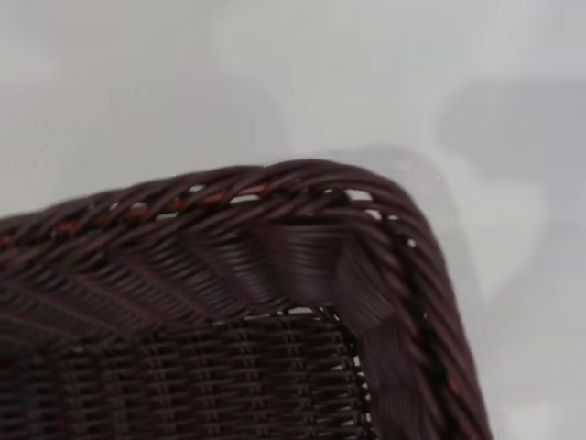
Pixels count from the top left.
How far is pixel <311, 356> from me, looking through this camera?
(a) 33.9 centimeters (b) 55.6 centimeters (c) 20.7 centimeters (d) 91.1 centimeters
a
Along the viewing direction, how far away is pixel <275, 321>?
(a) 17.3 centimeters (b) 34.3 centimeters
b
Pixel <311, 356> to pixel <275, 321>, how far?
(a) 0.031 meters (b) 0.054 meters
a
